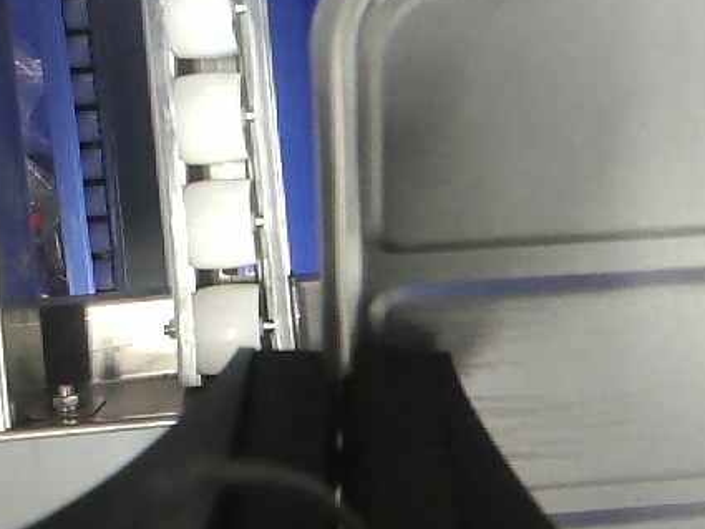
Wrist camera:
Tell me the distance from the viewpoint to the spot at (354, 423). (in millimetres) Roughly is fine.
96 millimetres or so.

In this image, which is closer: the spot at (350, 173) or the spot at (29, 380)?
The spot at (350, 173) sits closer.

Between the spot at (651, 226) and the spot at (521, 133), how far is it, in millimetres? Roughly is fine.
26 millimetres or so.

What distance separates the spot at (700, 398) from the camera, in millimetres? Roughly is fine.
Looks like 137 millimetres.

How much distance separates the camera from the spot at (609, 305), in millimetres? Roughly is fine.
Its depth is about 129 millimetres.

Depth estimate for the spot at (651, 226), please. (in millimetres) Roughly is fine.
123 millimetres from the camera.

The spot at (521, 133) is how far from the camera, in millimetres? Roughly is fine.
Approximately 114 millimetres.

